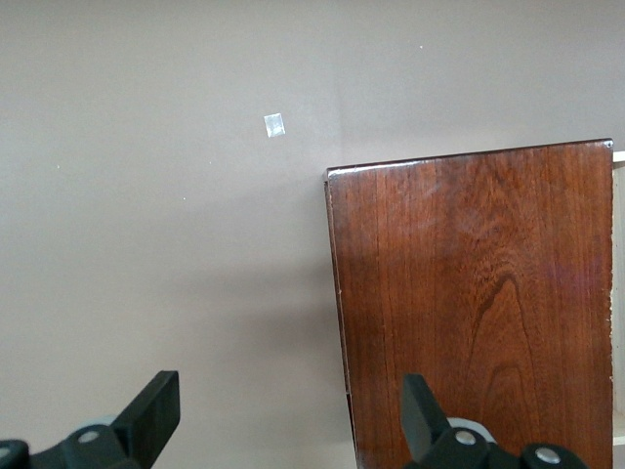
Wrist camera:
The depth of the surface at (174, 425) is 14.5 centimeters.
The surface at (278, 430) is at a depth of 59.5 centimeters.
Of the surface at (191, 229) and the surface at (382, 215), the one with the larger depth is the surface at (191, 229).
